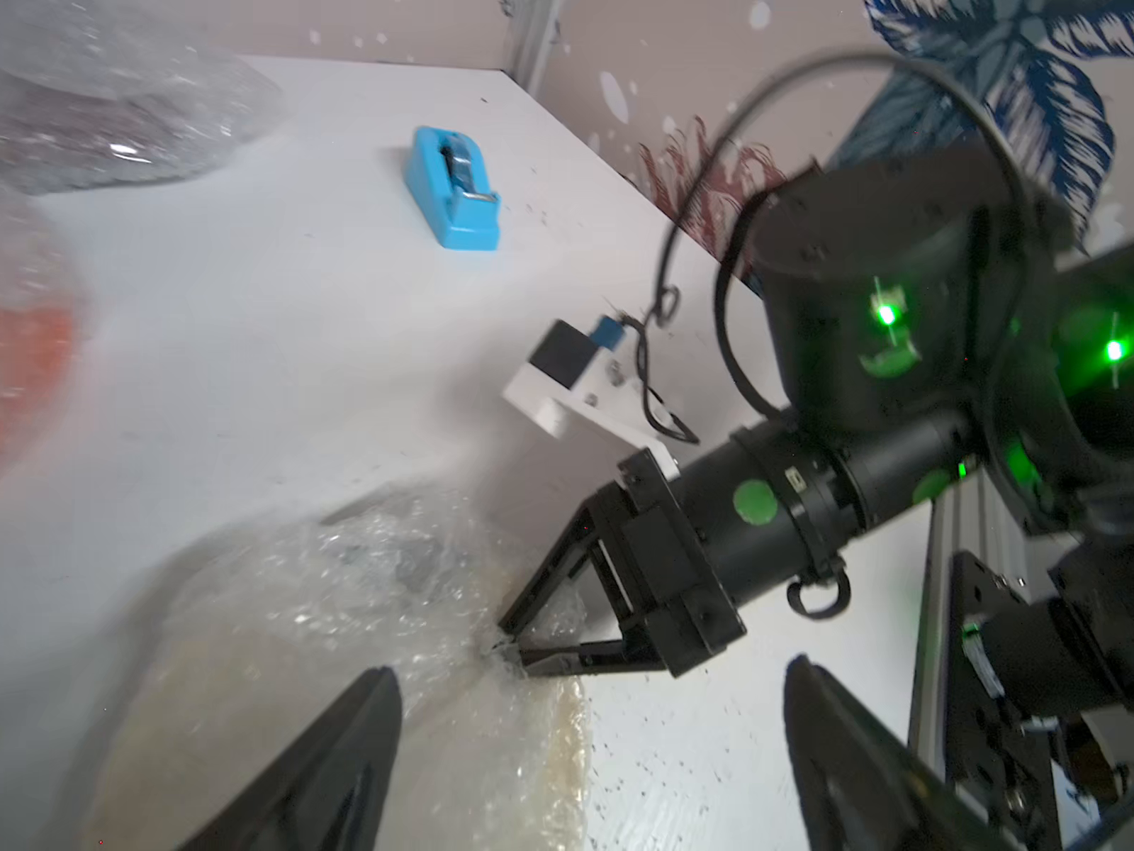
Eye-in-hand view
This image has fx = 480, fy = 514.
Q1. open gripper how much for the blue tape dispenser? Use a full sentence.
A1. The width across the blue tape dispenser works out to 61 millimetres.

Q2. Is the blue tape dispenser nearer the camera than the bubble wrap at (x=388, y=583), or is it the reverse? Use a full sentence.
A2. Between the blue tape dispenser and the bubble wrap at (x=388, y=583), the lens is nearest to the bubble wrap.

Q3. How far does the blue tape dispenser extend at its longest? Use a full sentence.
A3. Physically, the blue tape dispenser is about 108 millimetres in length.

